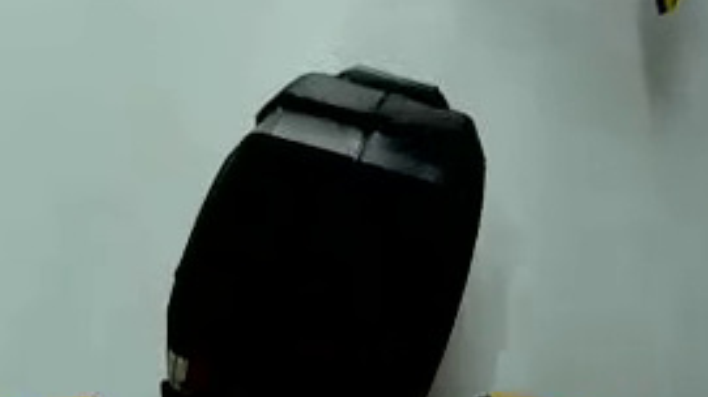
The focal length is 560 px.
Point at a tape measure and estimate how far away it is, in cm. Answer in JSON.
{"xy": [325, 278], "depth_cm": 7.8}
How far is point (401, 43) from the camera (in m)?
0.234
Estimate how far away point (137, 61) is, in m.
0.229
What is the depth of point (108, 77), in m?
0.223
